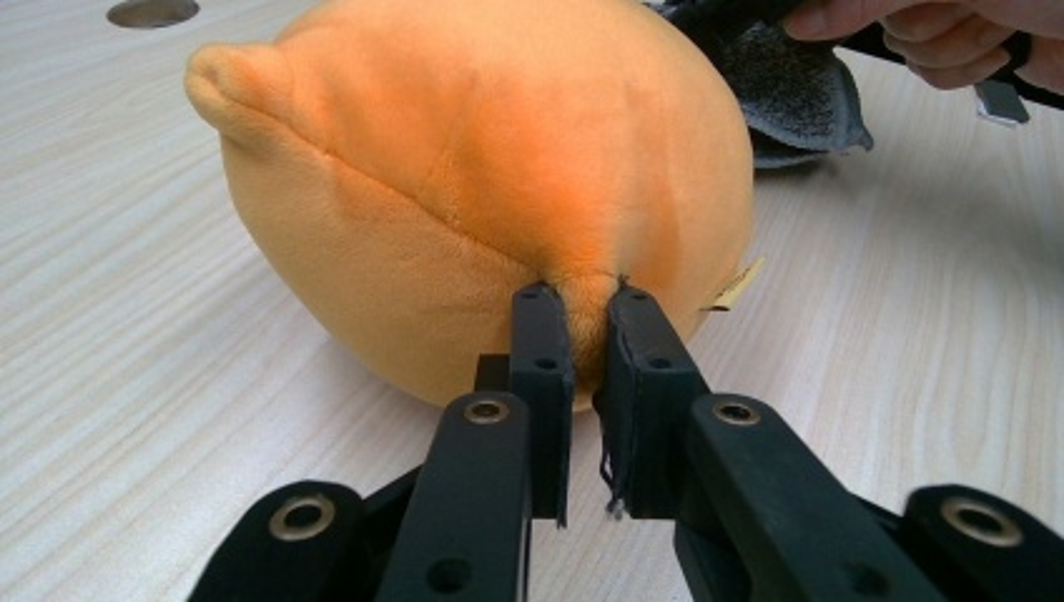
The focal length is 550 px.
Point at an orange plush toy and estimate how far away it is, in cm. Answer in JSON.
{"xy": [500, 176], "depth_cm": 10.0}
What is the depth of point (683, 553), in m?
0.076
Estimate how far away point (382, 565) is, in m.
0.062
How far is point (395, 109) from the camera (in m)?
0.111
